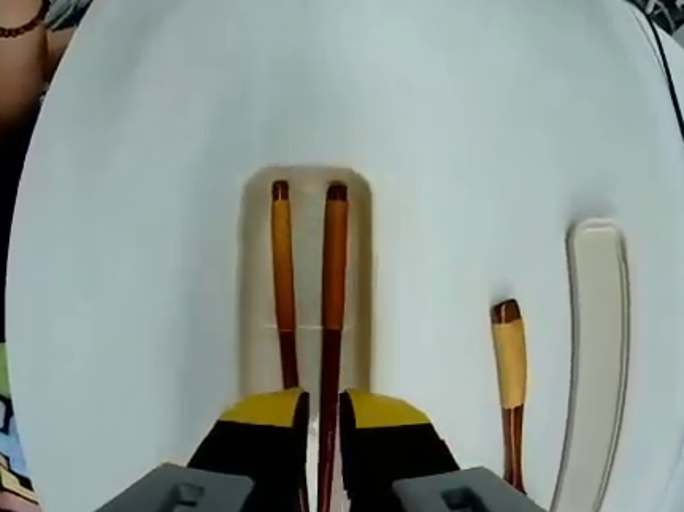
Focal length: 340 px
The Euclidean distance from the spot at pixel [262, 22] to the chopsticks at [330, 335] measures 0.18 meters.
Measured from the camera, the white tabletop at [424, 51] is 0.16 meters away.
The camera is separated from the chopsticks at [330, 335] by 0.14 meters.
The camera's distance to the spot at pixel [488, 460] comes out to 0.14 meters.
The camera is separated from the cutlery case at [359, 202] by 0.15 meters.
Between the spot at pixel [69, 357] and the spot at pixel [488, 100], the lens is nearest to the spot at pixel [69, 357].
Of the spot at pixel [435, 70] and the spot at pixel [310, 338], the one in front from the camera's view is the spot at pixel [310, 338].
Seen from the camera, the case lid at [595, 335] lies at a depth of 0.15 meters.
